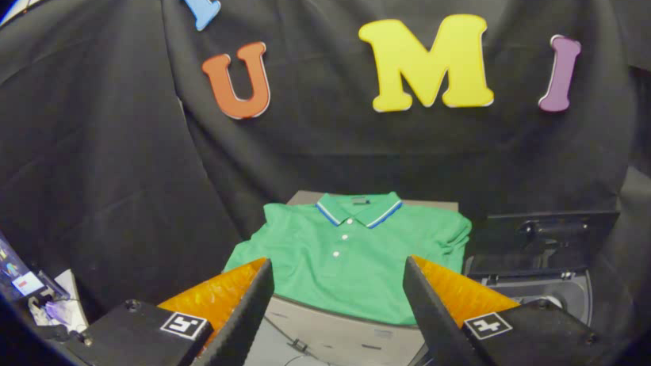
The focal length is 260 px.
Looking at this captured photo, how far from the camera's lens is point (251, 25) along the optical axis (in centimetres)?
67.3

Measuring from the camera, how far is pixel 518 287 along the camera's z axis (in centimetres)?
40.9

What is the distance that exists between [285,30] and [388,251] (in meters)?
0.760

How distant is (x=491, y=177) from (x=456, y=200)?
171 mm

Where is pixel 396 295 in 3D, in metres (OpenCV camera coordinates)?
(0.099, 0.191, 0.330)

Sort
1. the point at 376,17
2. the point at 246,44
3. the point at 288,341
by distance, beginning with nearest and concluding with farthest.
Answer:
1. the point at 288,341
2. the point at 376,17
3. the point at 246,44

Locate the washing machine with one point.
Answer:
[542,245]

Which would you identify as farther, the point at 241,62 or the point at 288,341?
the point at 241,62

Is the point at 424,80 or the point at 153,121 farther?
the point at 153,121

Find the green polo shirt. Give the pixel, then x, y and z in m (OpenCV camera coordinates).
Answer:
(348, 254), at (0.037, 0.139, 0.413)

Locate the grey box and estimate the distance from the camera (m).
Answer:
(352, 341), 0.350 m

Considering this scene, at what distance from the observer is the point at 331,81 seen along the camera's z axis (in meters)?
0.735

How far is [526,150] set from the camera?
663mm

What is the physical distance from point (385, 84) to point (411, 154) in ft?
0.929

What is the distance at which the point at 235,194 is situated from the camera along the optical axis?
1222 millimetres

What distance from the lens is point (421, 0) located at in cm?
48.2

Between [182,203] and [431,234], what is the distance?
39.44 inches

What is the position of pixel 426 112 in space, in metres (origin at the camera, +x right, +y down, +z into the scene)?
(0.308, -0.242, 0.707)

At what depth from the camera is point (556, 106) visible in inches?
20.63

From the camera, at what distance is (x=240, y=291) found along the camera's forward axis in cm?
10.6
